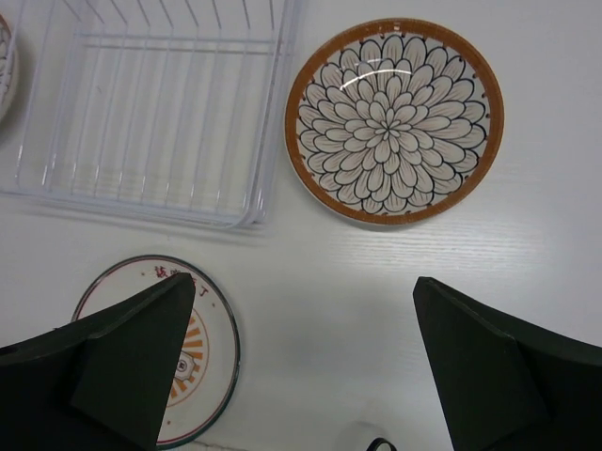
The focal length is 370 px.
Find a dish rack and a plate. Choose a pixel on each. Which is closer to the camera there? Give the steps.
Dish rack: pixel (153, 115), depth: about 43.0 cm
Plate: pixel (393, 122), depth: about 37.7 cm
Comparison: 37.7 < 43.0
Answer: plate
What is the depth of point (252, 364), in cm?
38.0
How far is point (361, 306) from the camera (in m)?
0.368
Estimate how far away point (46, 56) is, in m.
0.464
